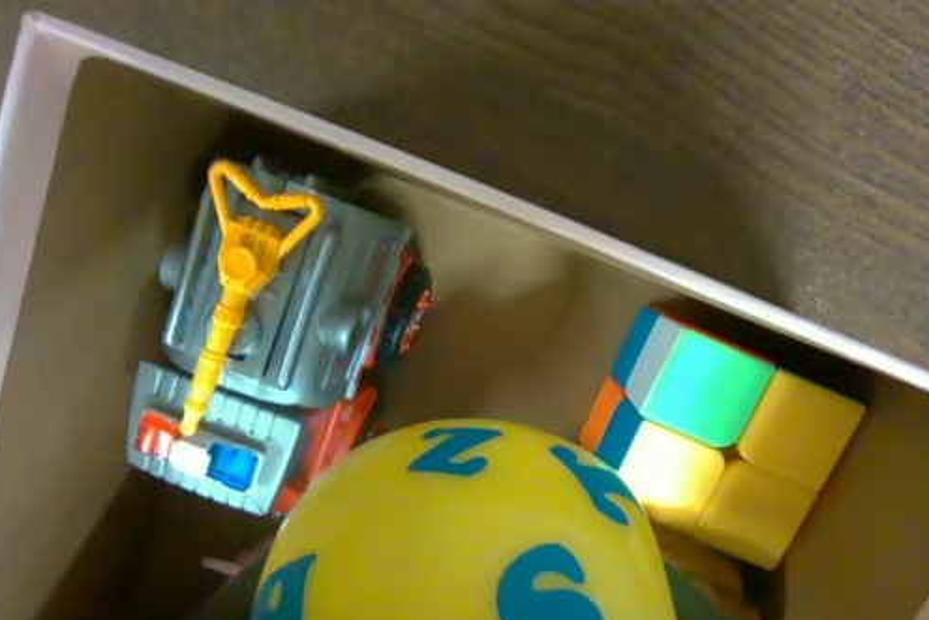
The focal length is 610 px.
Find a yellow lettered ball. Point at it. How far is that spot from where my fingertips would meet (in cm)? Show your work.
Where the fingertips would meet: at (462, 559), depth ≈ 9.5 cm
Yellow lettered ball: at (462, 562), depth ≈ 5.8 cm
Ahead = object depth - fingertip depth = 5.8 - 9.5 = -3.7 cm
Right of the fingertips ≈ 0.0 cm
Down from the fingertips ≈ -1.3 cm
Total distance = sqrt(ahead^2 + right^2 + down^2) = sqrt((-3.7)^2 + 0.0^2 + (-1.3)^2) = 3.9 cm
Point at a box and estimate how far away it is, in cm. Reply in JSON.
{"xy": [53, 572], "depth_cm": 16.5}
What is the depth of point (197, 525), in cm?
22.1
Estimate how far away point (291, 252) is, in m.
0.133
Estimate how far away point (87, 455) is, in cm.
15.9
